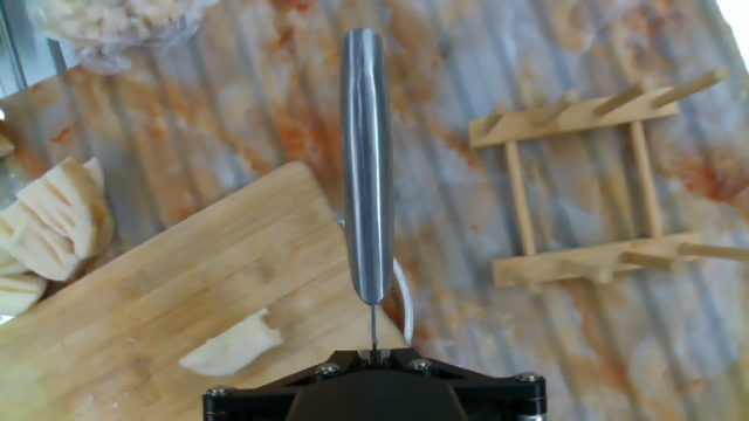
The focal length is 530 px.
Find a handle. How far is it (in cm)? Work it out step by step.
Location: (365, 105)
Opposite edges: (362, 29), (372, 304)
Span in pixels = sqrt((372 - 362)^2 + (304 - 29)^2) = 275 px
Real span ≈ 8.3 cm
Distance = focal length * real span / span in pixels = 530 * 8.3 / 275 = 16.0 cm
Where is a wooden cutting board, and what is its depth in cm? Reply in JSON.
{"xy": [251, 257], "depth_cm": 43.1}
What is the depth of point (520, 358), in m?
0.427
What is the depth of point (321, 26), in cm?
44.8
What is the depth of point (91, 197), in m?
0.433
